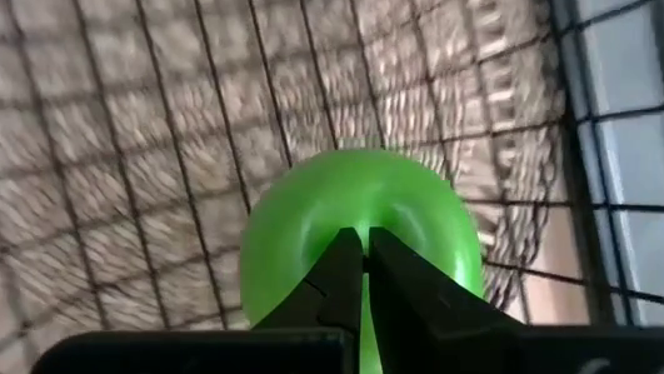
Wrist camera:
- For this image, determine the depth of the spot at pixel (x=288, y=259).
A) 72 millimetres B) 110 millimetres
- B) 110 millimetres
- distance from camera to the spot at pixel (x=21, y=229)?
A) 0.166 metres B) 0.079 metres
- A) 0.166 metres
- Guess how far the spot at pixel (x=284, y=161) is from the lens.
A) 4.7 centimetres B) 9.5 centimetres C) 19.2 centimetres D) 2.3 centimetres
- C) 19.2 centimetres
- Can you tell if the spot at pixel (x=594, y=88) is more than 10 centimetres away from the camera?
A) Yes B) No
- A) Yes
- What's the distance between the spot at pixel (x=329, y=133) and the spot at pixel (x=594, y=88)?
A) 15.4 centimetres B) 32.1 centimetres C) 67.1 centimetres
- A) 15.4 centimetres
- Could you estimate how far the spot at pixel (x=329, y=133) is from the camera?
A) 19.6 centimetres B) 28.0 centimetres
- A) 19.6 centimetres
